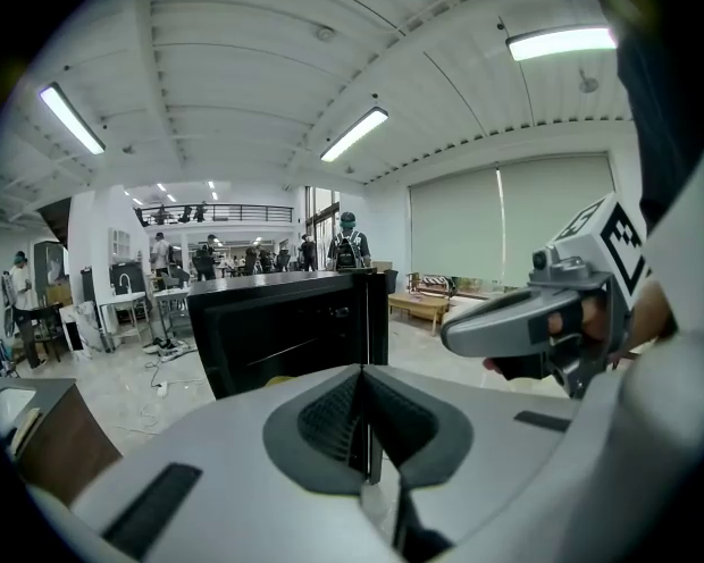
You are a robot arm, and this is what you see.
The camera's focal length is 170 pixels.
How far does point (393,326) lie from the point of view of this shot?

I'd say 2.728 m.

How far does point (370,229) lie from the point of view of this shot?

I'd say 3.983 m.

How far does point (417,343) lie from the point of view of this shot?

I'd say 2.105 m.

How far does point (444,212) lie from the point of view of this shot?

I'd say 2.748 m.

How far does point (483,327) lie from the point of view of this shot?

I'd say 0.101 m.

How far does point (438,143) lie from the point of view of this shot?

I'd say 2.115 m.

